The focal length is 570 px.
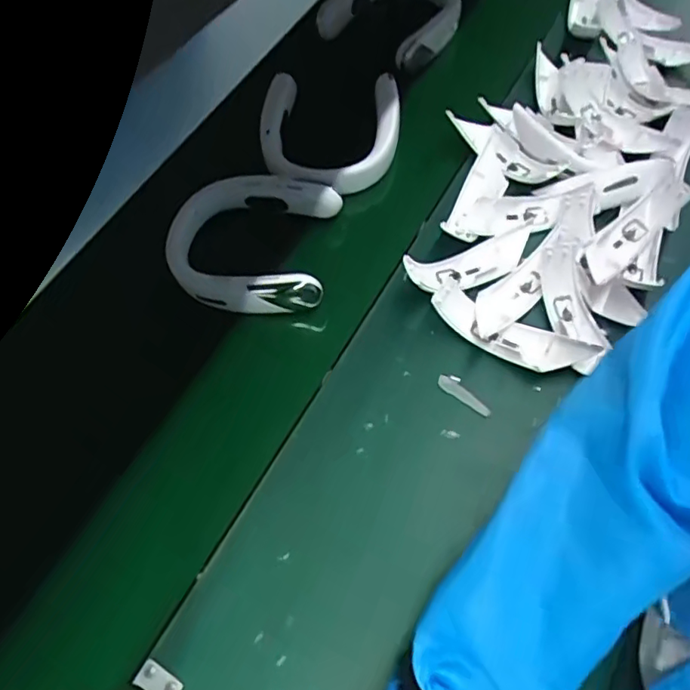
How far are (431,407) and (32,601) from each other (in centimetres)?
62.9

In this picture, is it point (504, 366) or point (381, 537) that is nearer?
point (381, 537)

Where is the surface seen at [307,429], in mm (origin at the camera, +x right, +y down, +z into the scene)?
(-40, 89, 608)

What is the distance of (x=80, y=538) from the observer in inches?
32.63

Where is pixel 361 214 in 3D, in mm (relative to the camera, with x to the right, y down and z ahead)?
(21, -173, 755)

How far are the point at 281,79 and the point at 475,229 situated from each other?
0.349 metres

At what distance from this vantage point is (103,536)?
2.746 ft

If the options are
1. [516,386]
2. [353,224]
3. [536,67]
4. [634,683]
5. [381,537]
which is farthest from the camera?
[536,67]

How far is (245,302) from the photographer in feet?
2.195

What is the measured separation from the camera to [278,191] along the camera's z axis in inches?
28.59

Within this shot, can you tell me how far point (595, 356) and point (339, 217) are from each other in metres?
0.353

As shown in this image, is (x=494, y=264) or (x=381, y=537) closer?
(x=381, y=537)

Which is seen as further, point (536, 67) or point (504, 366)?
point (536, 67)

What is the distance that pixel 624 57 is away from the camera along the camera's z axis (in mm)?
792

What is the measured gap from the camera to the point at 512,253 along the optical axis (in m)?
0.679

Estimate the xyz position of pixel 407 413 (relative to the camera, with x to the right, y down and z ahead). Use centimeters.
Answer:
(6.8, 7.4, 62.3)

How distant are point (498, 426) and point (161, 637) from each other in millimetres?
392

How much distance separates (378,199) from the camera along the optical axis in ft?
2.490

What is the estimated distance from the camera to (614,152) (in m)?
0.726

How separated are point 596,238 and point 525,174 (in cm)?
13.7

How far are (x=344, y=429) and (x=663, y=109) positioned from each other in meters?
0.624

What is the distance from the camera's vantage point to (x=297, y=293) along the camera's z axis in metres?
0.664

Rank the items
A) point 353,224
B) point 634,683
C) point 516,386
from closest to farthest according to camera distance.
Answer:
point 634,683 < point 516,386 < point 353,224
